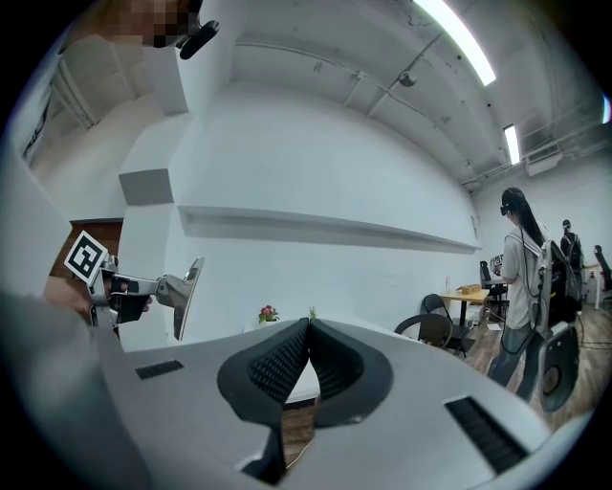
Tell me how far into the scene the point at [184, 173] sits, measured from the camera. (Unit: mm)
Approx. 698mm
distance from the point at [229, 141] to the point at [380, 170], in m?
Approx. 1.371m
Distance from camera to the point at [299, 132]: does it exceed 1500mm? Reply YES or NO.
NO
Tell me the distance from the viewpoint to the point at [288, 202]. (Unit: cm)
Approx. 90.3cm
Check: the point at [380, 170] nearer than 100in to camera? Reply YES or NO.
YES
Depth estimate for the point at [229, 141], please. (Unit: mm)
Approx. 849mm
